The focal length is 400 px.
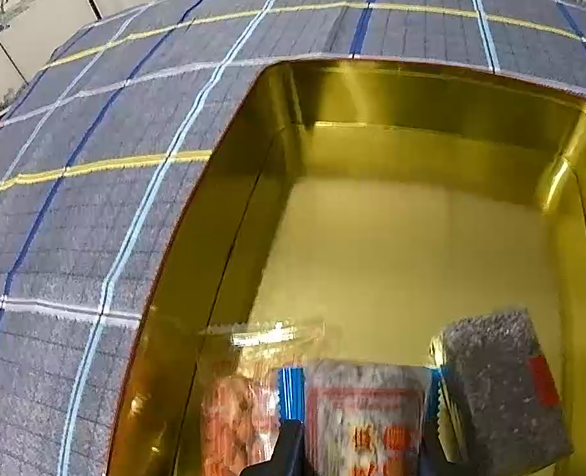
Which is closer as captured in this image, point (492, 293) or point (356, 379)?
point (356, 379)

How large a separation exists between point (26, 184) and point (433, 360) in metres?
0.336

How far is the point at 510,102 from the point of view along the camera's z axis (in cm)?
17.8

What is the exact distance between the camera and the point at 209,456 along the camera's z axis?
126 mm

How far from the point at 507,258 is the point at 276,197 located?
11.9cm

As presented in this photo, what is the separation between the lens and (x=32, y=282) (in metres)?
0.222

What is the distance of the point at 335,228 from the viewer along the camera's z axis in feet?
0.631

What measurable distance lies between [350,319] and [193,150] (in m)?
0.153

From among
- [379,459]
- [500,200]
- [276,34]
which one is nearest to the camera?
[379,459]

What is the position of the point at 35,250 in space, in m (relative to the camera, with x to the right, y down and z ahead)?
(-0.180, -0.003, 0.238)

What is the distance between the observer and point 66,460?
6.03 inches

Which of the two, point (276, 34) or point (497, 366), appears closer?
point (497, 366)

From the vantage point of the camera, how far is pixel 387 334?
6.22 inches

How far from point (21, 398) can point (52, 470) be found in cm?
5.0

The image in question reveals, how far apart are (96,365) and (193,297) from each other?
7.4cm

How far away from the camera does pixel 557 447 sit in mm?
95

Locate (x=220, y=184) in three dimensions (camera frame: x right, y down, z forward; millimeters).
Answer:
(-32, -24, 172)

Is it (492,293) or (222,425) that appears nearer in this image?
(222,425)

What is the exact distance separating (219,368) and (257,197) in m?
0.090

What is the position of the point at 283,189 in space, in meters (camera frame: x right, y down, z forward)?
(-0.005, -0.026, 0.213)

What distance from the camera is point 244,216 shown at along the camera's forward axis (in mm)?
197

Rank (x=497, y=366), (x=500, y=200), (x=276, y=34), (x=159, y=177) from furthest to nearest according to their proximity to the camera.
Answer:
1. (x=276, y=34)
2. (x=159, y=177)
3. (x=500, y=200)
4. (x=497, y=366)

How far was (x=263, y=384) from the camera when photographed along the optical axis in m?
0.136
